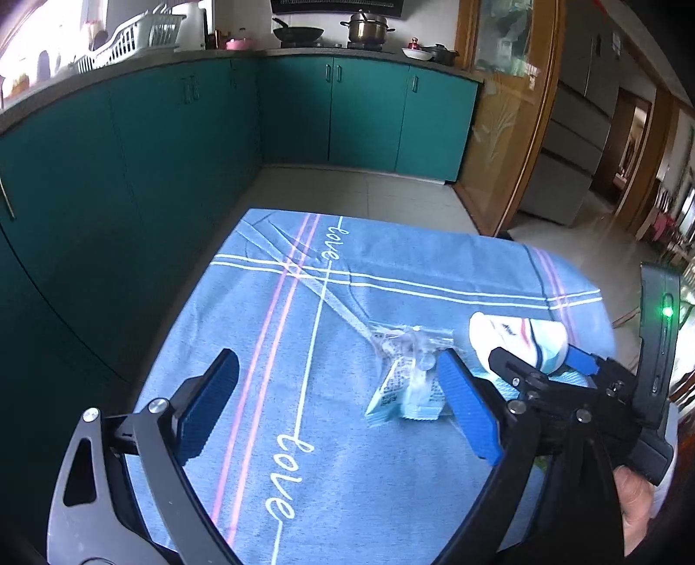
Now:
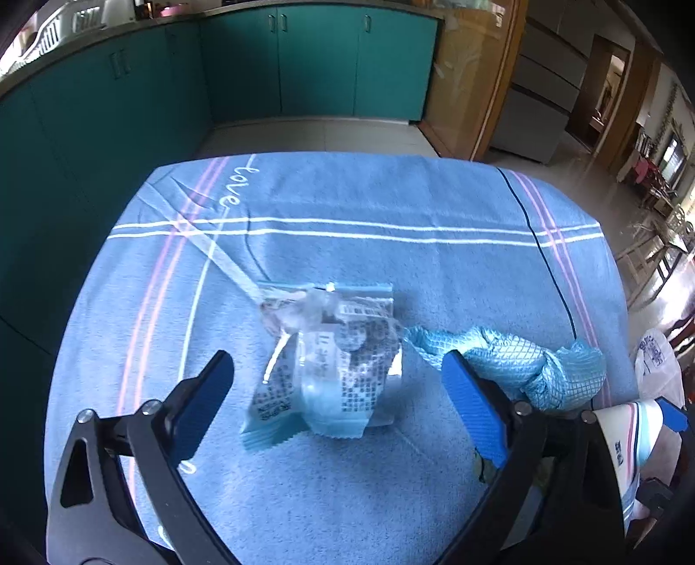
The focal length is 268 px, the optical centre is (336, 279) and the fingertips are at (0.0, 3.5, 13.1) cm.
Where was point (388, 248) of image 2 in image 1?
[447, 306]
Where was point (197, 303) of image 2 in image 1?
[316, 330]
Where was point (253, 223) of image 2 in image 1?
[353, 277]
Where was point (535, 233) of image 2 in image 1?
[547, 298]
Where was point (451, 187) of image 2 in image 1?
[488, 262]
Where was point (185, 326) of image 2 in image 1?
[308, 346]
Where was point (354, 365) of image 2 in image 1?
[428, 379]
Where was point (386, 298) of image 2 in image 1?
[449, 338]
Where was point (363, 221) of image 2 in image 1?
[429, 285]
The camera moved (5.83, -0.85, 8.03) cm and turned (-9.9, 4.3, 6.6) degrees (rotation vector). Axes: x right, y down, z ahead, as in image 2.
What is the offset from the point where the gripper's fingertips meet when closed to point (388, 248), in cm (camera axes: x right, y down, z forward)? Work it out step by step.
In image 1: (447, 306)
Lens distortion: too large to triangulate
Estimated depth ≈ 19.1 cm
Right of the camera = (x - centre x) * depth / focal length = (388 - 336) * 19.1 / 268 = 3.7 cm
Down from the camera = (y - centre y) * depth / focal length = (248 - 279) * 19.1 / 268 = -2.2 cm
From the fingertips = (right, down, depth) - fingertips = (3.7, -2.2, 19.1) - (0.0, 3.5, 13.1) = (3.7, -5.7, 6.0) cm
Between the fingers? no
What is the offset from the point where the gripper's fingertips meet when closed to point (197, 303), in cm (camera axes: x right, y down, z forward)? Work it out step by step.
In image 1: (316, 330)
Lens distortion: too large to triangulate
Estimated depth ≈ 15.9 cm
Right of the camera ≈ -9.2 cm
Down from the camera ≈ 1.6 cm
From the fingertips = (right, down, depth) - fingertips = (-9.2, 1.6, 15.9) - (0.0, 3.5, 13.1) = (-9.2, -1.9, 2.8) cm
Between the fingers? no
